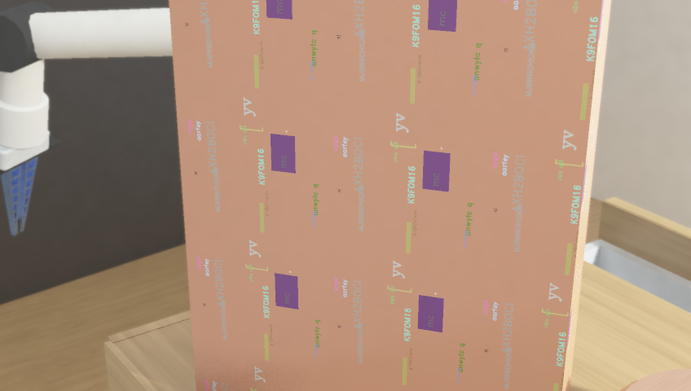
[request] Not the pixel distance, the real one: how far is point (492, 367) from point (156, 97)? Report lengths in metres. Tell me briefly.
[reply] As the crow flies, point (492, 367) to point (156, 97) is 3.215 m.
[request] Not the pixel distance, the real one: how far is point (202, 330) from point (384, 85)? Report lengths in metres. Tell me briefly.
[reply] As the crow flies, point (202, 330) to point (384, 85) is 0.147 m.
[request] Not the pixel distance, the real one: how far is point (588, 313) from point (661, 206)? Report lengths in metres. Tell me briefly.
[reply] As the crow flies, point (588, 313) to point (661, 206) is 3.592 m.
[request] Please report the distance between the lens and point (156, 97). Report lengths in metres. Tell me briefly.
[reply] The depth of point (156, 97) is 3.516 m.
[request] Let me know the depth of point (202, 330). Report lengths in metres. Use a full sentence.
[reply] In this image, the depth of point (202, 330) is roughly 0.450 m.
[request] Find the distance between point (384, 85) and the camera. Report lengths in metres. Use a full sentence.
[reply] The distance from the camera to point (384, 85) comes out to 0.378 m.
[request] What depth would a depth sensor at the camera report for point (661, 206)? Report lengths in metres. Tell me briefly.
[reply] In camera coordinates, point (661, 206) has a depth of 3.951 m.
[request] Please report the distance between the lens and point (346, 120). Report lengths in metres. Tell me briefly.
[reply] Point (346, 120) has a depth from the camera of 0.389 m.
